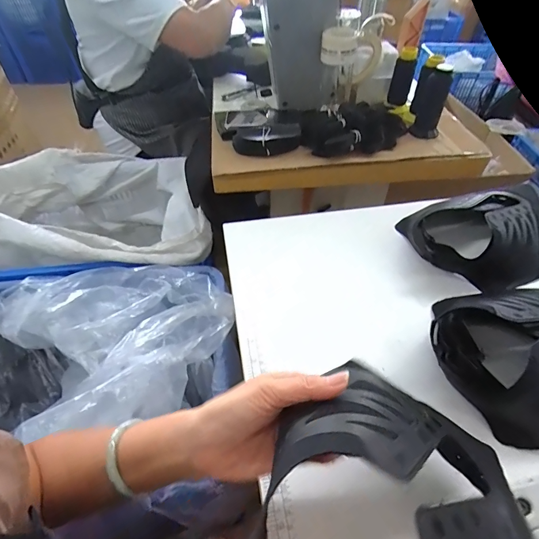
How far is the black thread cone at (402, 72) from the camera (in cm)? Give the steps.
Edge pixels: (410, 46), (395, 106)
Real size ≈ 14.0 cm
Size in the image = √((410 − 395)² + (106 − 46)²) = 62 px
Focal length ≈ 350 px
Depth = focal length × real size ÷ size in the image = 350 × 14.0 ÷ 62 = 79.0 cm
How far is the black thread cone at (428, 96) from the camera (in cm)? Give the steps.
Edge pixels: (442, 63), (421, 138)
Real size ≈ 16.1 cm
Size in the image = √((442 − 421)² + (138 − 63)²) = 78 px
Depth = focal length × real size ÷ size in the image = 350 × 16.1 ÷ 78 = 72.2 cm
